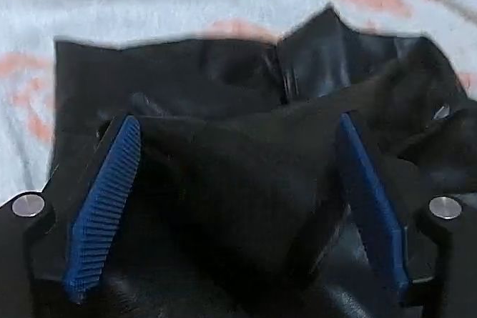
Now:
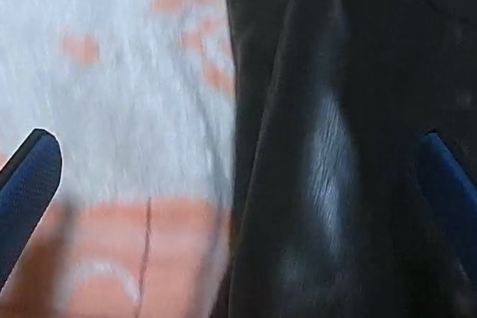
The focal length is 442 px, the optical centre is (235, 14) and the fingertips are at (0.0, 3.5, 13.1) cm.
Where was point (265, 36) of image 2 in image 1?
[86, 95]
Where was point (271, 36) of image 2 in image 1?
[92, 95]
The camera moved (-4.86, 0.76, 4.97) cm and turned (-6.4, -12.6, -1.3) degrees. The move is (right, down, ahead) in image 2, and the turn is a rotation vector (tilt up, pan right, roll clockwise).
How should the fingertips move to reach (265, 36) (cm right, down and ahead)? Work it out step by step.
In image 1: (86, 95)
Lens distortion: too large to triangulate
Estimated depth ≈ 18.9 cm
Right of the camera = (x - centre x) · depth / focal length = (265 - 235) · 18.9 / 442 = 1.3 cm
Down from the camera = (y - centre y) · depth / focal length = (36 - 14) · 18.9 / 442 = 0.9 cm
From the fingertips = (right, down, depth) - fingertips = (1.3, 0.9, 18.9) - (0.0, 3.5, 13.1) = (1.3, -2.6, 5.8) cm
Between the fingers? no
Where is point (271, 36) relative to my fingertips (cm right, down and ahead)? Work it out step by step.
In image 1: (92, 95)
Lens distortion: too large to triangulate
Estimated depth ≈ 18.9 cm
Right of the camera = (x - centre x) · depth / focal length = (271 - 235) · 18.9 / 442 = 1.5 cm
Down from the camera = (y - centre y) · depth / focal length = (36 - 14) · 18.9 / 442 = 0.9 cm
From the fingertips = (right, down, depth) - fingertips = (1.5, 0.9, 18.9) - (0.0, 3.5, 13.1) = (1.5, -2.6, 5.8) cm
Between the fingers? no
